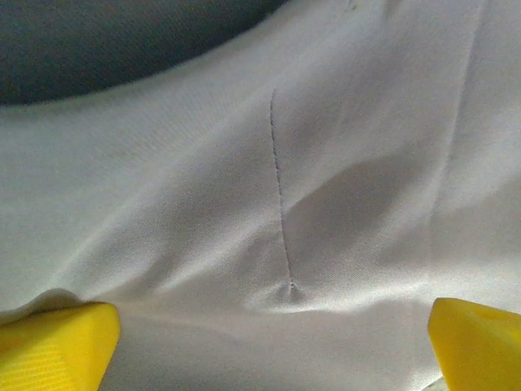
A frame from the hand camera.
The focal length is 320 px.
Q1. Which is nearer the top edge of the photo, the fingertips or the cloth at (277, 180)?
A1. The cloth at (277, 180) is nearer the top of the photo than the fingertips.

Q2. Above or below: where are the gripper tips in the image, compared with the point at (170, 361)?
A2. The gripper tips appear above the point at (170, 361) in the image.

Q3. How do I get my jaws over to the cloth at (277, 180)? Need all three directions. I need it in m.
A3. Head 0.002 metres right, 0.032 metres up and 0.025 metres forward.

